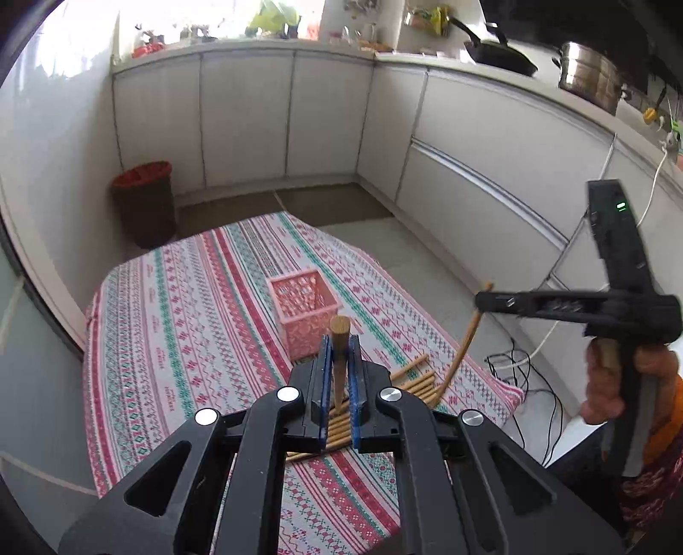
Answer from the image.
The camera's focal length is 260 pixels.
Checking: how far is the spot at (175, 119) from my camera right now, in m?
Roughly 0.784 meters.
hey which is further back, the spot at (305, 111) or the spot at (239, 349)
It's the spot at (305, 111).
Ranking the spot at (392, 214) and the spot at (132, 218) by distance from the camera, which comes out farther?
The spot at (392, 214).
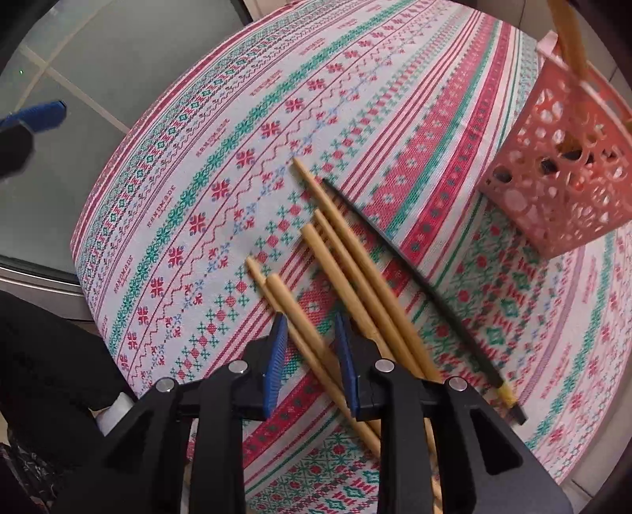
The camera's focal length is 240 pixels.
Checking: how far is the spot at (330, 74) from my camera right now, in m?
Roughly 0.226 meters.
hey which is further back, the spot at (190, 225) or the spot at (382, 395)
It's the spot at (190, 225).
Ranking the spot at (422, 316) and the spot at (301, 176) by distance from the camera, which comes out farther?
The spot at (301, 176).
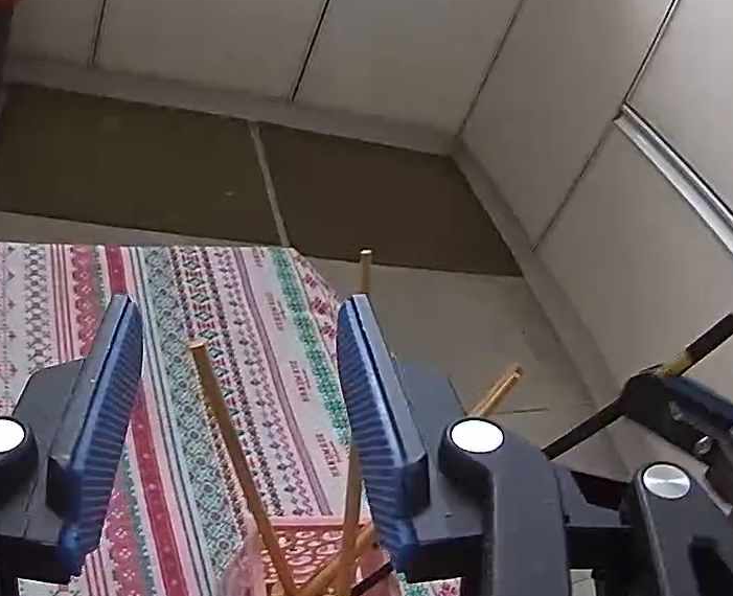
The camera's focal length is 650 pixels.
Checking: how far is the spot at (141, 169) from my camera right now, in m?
Roughly 1.046 meters.
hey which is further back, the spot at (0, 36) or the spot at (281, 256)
It's the spot at (0, 36).
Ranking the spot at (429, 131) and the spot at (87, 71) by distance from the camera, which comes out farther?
The spot at (429, 131).
